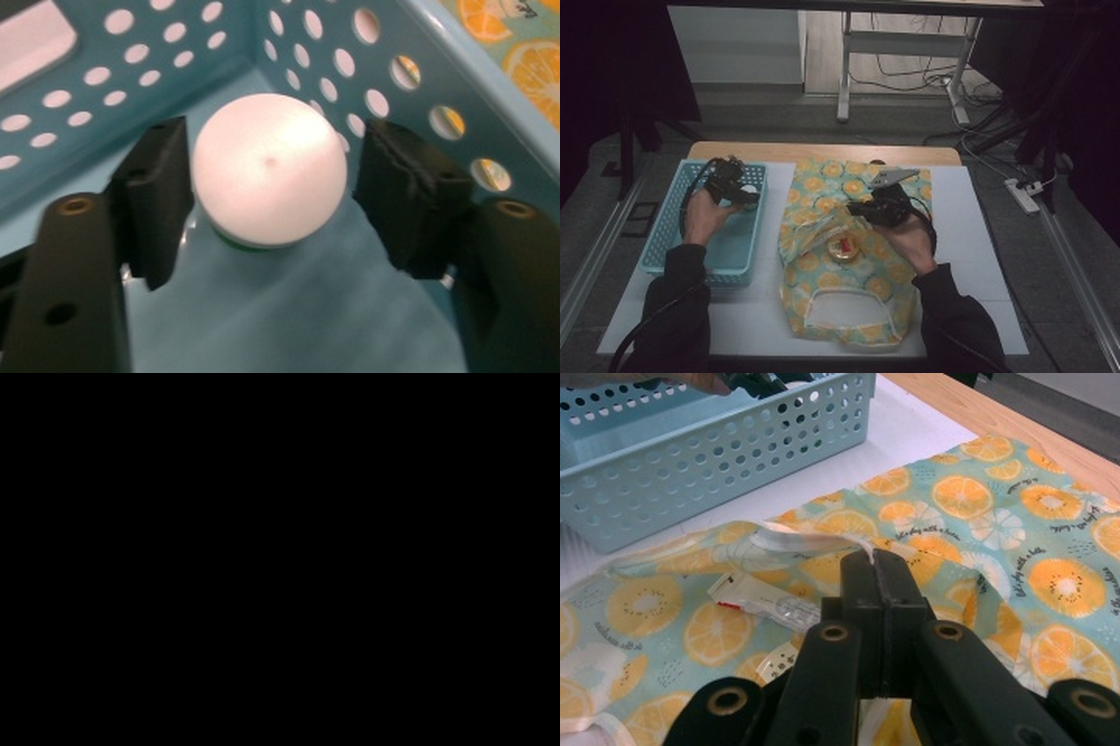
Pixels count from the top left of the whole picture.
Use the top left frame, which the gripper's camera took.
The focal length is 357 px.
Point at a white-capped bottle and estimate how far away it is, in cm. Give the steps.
Pixel: (270, 180)
Opposite edges: (193, 170), (345, 170)
Size in pixels = 345 - 193 = 152 px
Physical size ≈ 3.9 cm
Distance = focal length * physical size / size in pixels = 357 * 3.9 / 152 = 9.2 cm
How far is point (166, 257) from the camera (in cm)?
7.8
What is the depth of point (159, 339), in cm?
13.1
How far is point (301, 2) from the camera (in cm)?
10.3
